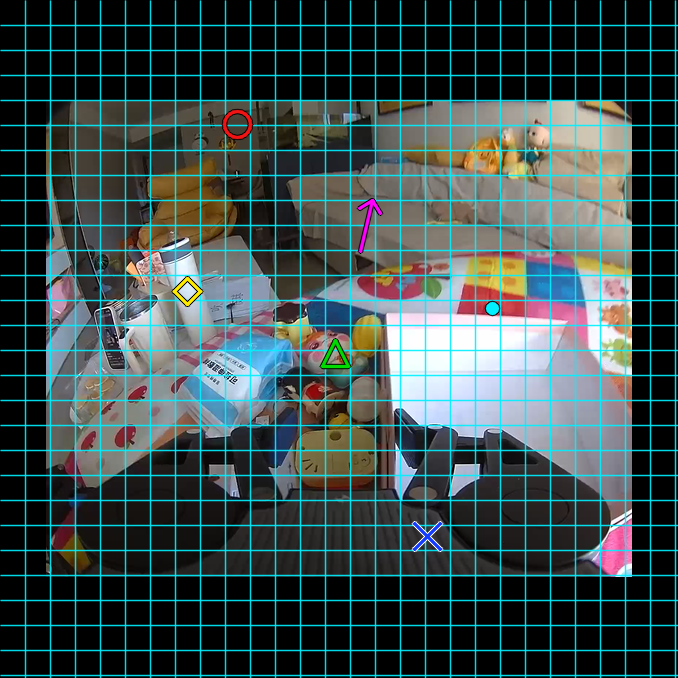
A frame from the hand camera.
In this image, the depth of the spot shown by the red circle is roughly 357.3 cm.
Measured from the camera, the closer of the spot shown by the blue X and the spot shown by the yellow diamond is the spot shown by the blue X.
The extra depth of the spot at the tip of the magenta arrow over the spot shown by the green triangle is 140.9 cm.
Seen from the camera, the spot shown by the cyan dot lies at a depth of 33.0 cm.
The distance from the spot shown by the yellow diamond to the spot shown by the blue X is 54.7 cm.
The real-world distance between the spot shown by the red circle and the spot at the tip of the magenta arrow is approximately 433.8 cm.
